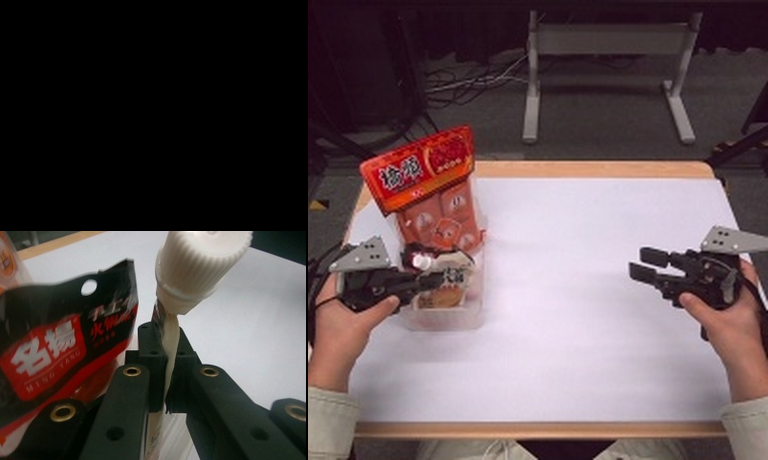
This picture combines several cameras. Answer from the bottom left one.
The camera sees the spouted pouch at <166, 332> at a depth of 0.091 m.
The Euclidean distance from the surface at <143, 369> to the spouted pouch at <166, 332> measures 0.022 m.
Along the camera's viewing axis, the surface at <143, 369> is 0.077 m out.
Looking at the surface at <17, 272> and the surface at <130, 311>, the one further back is the surface at <17, 272>.
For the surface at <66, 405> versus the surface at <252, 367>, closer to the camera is the surface at <66, 405>.
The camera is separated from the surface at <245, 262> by 0.479 m.
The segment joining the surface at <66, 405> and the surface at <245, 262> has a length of 0.524 m.
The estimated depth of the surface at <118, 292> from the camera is 0.112 m.
